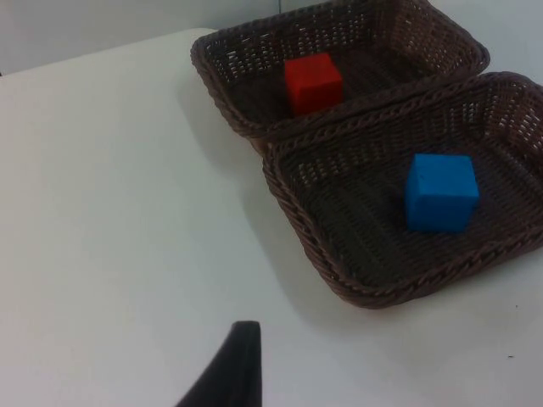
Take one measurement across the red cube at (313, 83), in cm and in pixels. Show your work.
Real size ≈ 6.0 cm
Edges: (286, 90), (341, 77)
Apparent size = √((341 - 286)² + (90 - 77)²) = 57 px
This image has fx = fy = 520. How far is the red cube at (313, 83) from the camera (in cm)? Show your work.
Distance = focal length × real size / apparent size = 520 × 6.0 / 57 = 54.7 cm
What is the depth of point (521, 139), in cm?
53.6
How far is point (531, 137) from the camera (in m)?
0.526
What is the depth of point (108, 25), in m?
0.695
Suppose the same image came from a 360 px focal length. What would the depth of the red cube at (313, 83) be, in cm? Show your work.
Distance = focal length × real size / apparent size = 360 × 6.0 / 57 = 37.9 cm
